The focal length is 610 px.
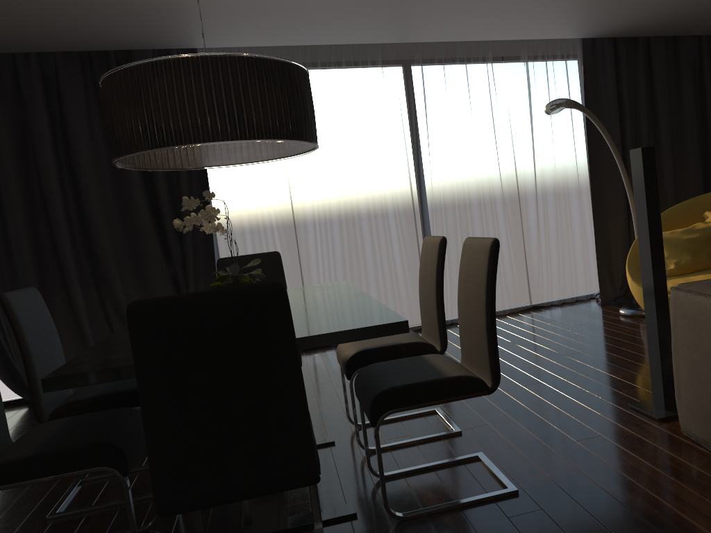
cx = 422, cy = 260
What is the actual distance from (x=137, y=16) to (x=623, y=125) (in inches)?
170

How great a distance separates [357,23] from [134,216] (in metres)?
2.23

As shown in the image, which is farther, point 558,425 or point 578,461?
point 558,425

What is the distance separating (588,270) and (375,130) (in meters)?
2.62

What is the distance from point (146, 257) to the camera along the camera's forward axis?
4723 mm

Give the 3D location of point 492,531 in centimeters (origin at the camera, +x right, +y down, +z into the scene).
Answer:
(23, 91, 205)

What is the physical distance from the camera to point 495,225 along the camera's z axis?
5.90 metres

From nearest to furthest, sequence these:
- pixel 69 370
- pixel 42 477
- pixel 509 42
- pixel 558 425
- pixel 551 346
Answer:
pixel 69 370 < pixel 42 477 < pixel 558 425 < pixel 551 346 < pixel 509 42

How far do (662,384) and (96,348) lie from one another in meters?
2.43

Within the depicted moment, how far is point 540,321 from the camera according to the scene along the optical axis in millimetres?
5466

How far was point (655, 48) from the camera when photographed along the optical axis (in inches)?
235

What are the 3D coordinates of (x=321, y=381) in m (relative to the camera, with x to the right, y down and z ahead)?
(-0.71, 0.85, 4.29)

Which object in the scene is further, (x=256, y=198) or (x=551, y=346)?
(x=256, y=198)

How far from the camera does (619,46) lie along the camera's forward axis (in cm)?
587

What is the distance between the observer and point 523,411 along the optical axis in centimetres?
319

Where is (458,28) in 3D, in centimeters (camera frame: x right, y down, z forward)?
(29, -184, 482)

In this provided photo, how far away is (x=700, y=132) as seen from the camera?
6.35m

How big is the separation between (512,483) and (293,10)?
3.22m

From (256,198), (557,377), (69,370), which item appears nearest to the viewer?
(69,370)

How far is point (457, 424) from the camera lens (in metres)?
3.11

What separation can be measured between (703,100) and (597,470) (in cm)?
508

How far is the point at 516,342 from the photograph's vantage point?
15.6 feet

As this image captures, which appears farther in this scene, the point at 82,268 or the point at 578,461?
the point at 82,268
